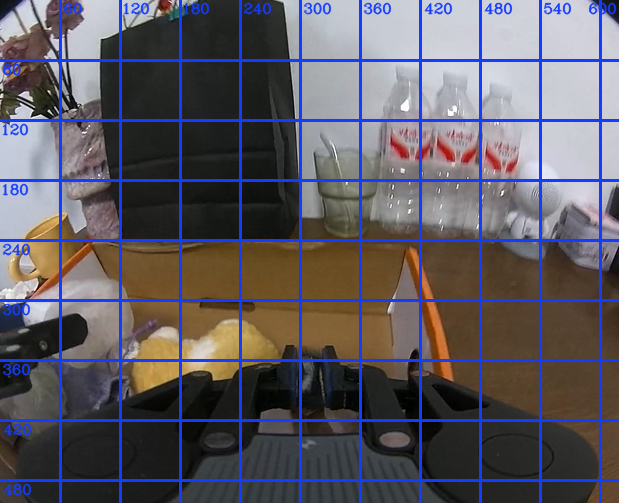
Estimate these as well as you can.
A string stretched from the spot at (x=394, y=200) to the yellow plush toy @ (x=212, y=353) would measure 31.6 centimetres.
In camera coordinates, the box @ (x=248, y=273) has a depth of 26.0 centimetres.
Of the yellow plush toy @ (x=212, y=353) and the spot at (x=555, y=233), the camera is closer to the yellow plush toy @ (x=212, y=353).
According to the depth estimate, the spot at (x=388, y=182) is 37.6 centimetres from the camera.
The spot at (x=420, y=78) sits 31.1 centimetres from the camera.
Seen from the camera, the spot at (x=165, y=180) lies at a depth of 34.8 centimetres.
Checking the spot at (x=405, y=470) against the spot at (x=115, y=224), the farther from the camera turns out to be the spot at (x=115, y=224).
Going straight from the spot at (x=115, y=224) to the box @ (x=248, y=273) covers 32.8 centimetres.
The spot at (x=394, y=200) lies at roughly 39.0 centimetres from the camera.
